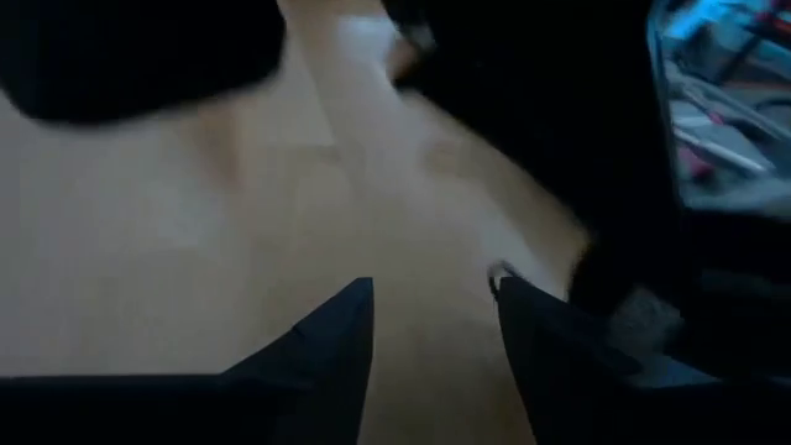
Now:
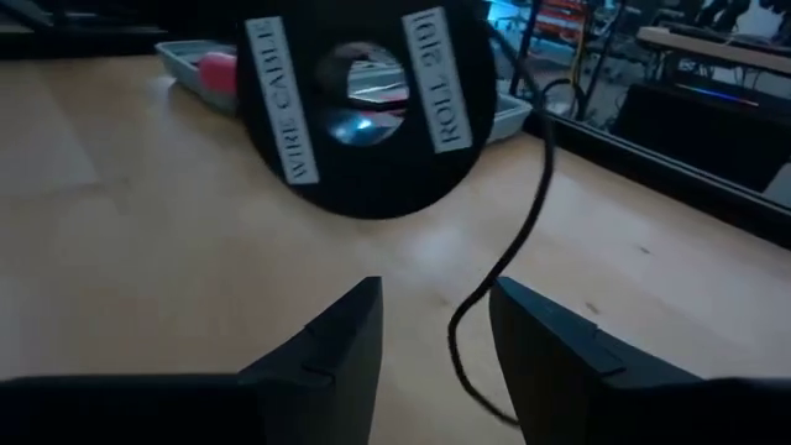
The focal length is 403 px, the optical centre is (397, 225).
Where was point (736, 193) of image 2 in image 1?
out of view
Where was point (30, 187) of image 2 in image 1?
[269, 137]
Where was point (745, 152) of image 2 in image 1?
out of view
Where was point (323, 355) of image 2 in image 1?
on the gripper
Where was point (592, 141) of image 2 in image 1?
out of view
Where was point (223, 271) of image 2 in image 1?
[461, 318]
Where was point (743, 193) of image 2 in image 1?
out of view
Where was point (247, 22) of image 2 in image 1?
moved
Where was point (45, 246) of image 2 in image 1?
[281, 221]
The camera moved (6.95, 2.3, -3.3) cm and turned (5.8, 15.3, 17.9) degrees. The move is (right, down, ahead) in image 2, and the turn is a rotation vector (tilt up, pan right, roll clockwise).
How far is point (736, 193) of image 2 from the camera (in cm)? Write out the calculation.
In image 1: out of view, so can't triangulate
Depth ≈ 26.1 cm
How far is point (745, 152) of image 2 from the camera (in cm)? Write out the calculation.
In image 1: out of view, so can't triangulate
Depth ≈ 149.1 cm
